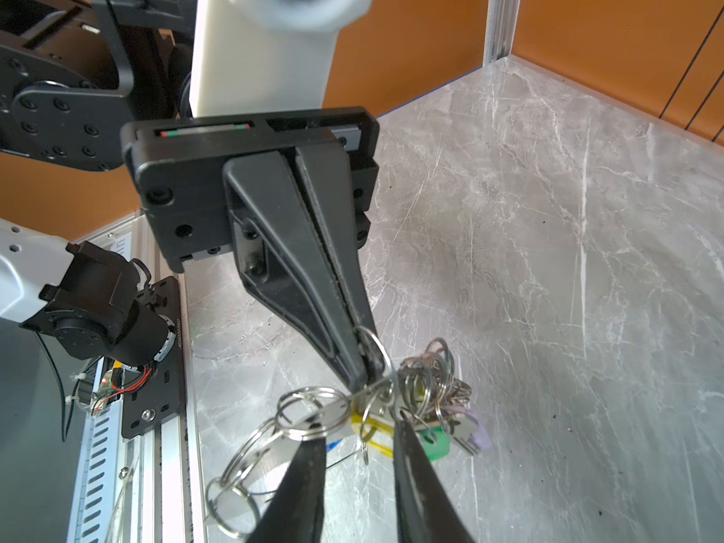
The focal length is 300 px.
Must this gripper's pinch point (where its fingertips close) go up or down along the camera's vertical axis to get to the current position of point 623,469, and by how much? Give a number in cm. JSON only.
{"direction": "down", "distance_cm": 9.8}

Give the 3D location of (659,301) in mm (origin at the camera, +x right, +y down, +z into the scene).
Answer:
(295, 28, 307)

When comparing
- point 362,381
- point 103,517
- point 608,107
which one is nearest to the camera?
point 362,381

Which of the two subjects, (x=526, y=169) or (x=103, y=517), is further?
(x=526, y=169)

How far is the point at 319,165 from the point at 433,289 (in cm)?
27.8

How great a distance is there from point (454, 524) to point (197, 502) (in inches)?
13.07

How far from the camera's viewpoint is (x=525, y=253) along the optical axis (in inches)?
14.37

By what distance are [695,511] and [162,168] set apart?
1.253 ft

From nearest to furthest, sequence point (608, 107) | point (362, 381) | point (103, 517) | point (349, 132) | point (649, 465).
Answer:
point (362, 381), point (349, 132), point (649, 465), point (103, 517), point (608, 107)

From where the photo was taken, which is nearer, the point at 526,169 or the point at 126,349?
the point at 126,349

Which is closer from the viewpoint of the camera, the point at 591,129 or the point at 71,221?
the point at 591,129

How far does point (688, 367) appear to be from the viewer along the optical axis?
0.899ft

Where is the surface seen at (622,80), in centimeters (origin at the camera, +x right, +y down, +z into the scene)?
(42.0, -28.8, 48.8)

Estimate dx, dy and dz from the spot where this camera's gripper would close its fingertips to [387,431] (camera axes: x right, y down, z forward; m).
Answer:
(0.010, -0.001, 0.002)

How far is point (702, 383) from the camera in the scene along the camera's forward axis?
10.47 inches

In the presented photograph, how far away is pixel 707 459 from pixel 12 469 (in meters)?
0.671

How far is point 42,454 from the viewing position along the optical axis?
347mm

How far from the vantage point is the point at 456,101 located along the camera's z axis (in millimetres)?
563

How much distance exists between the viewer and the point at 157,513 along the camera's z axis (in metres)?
0.295

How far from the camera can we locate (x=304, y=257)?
0.322 ft

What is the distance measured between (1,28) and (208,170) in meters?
0.149

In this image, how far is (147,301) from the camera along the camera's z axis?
425 millimetres

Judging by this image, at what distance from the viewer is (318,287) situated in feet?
0.318

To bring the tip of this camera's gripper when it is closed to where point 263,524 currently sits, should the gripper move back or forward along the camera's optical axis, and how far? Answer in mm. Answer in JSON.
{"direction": "back", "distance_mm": 34}

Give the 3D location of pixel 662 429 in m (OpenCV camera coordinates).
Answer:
(0.245, 0.120, 0.255)

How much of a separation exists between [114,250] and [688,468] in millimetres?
757

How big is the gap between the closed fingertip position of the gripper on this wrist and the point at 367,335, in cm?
2.9
